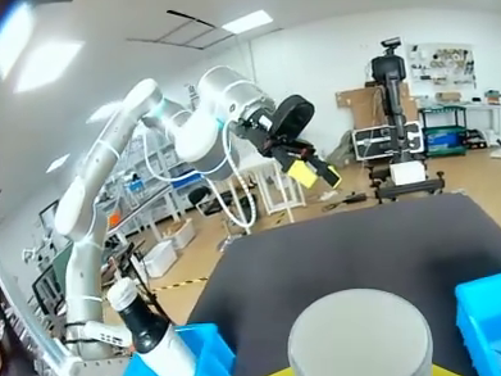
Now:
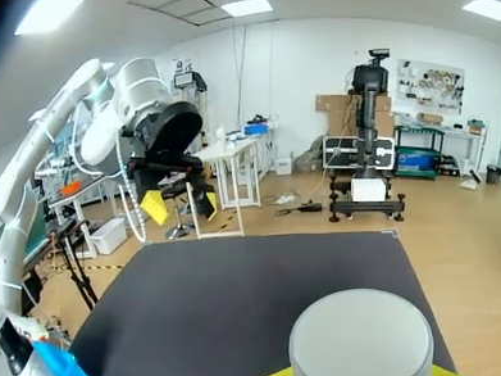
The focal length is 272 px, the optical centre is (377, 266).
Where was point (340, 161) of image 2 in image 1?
[373, 151]
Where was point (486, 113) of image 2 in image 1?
[500, 82]
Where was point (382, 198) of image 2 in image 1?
[422, 178]
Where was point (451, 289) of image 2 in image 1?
out of view
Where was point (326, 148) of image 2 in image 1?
[356, 141]
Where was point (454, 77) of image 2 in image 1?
[462, 53]
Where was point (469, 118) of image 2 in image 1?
[485, 90]
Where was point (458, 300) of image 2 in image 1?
out of view
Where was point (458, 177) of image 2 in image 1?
[486, 149]
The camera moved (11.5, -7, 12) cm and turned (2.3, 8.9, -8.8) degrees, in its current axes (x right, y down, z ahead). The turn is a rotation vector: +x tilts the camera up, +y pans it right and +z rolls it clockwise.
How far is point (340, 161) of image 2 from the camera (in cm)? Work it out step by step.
Same point in image 1: (373, 151)
Lens distortion: too large to triangulate
Depth by eye ≈ 327.2 cm
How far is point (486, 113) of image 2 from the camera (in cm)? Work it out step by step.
Same point in image 1: (500, 82)
Lens distortion: too large to triangulate
Depth by eye ≈ 387.8 cm
